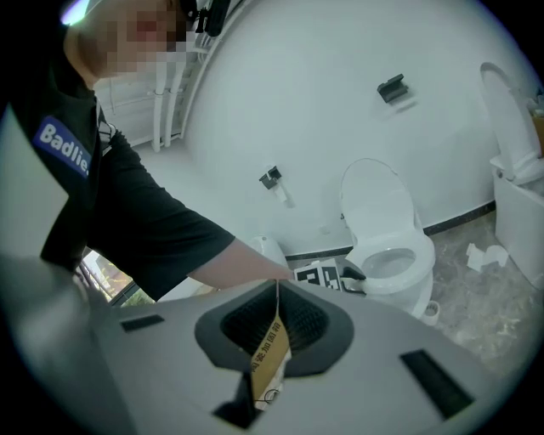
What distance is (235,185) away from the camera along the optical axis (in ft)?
4.862

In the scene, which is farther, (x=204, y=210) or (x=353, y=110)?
(x=204, y=210)

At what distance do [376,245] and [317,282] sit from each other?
1.848ft

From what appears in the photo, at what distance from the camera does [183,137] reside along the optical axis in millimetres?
1545

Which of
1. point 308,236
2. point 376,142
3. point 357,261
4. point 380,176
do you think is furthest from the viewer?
point 308,236

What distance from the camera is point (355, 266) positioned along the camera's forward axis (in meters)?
0.294

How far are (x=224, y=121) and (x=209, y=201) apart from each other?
104.9 cm

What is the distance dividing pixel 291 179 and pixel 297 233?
0.573 metres

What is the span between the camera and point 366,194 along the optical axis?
559 millimetres

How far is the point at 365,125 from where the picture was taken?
59.8 centimetres

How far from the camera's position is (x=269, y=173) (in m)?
1.054

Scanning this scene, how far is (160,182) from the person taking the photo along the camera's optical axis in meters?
1.333

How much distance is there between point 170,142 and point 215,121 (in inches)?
37.32

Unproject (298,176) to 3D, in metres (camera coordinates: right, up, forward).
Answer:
(0.186, 0.326, 1.024)

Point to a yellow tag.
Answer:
(270, 348)

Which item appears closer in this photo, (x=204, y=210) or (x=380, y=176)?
(x=380, y=176)

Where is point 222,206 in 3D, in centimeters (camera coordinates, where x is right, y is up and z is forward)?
(-77.1, 14.0, 175.8)

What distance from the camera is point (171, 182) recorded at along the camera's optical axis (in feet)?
4.664
